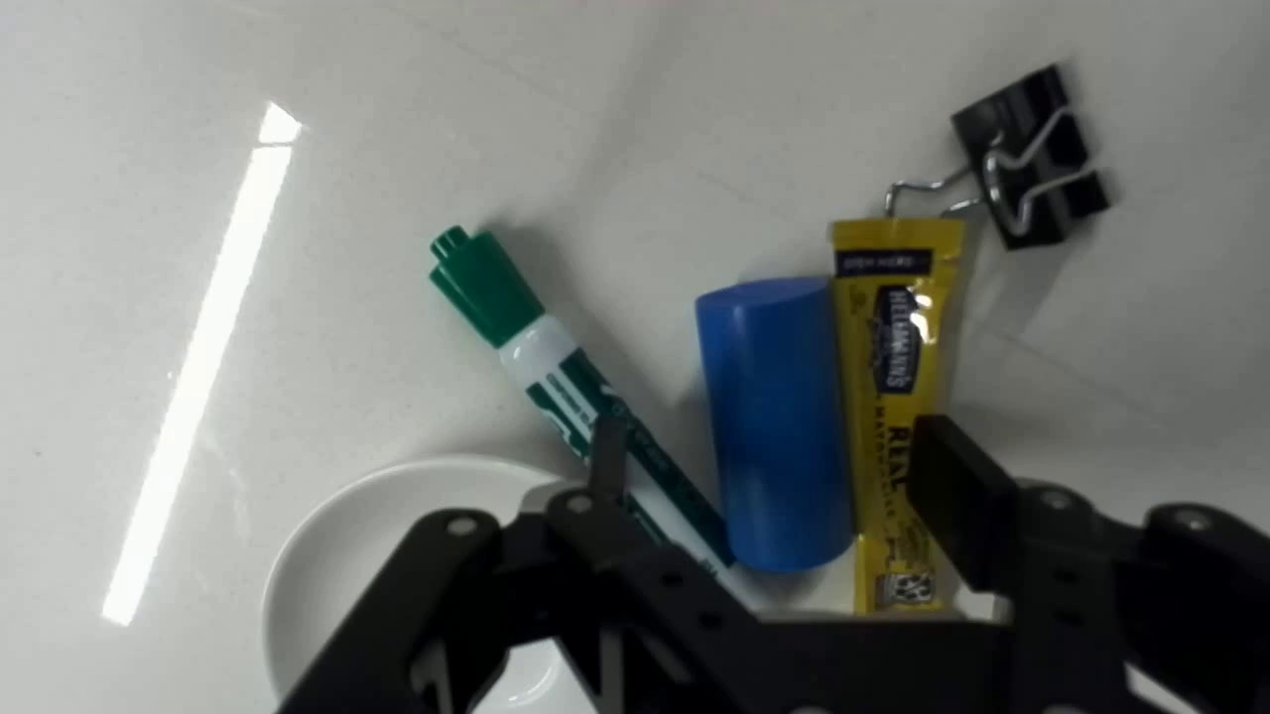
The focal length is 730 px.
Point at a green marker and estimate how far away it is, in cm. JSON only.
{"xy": [496, 288], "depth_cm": 16.4}
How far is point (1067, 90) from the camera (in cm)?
14.9
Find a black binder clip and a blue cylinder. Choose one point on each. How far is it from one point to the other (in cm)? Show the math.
Black binder clip: at (1037, 159), depth: about 14.6 cm
Blue cylinder: at (775, 425), depth: about 14.9 cm
Offset across the image: about 7.5 cm
Depth offset = 14.9 - 14.6 = 0.3 cm
Straight-line distance = sqrt(offset across the image^2 + depth offset^2) = sqrt(7.5^2 + 0.3^2) = 7.5 cm
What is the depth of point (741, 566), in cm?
18.6
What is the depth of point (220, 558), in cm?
21.4
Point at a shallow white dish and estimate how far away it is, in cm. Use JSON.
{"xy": [331, 554], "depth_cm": 19.5}
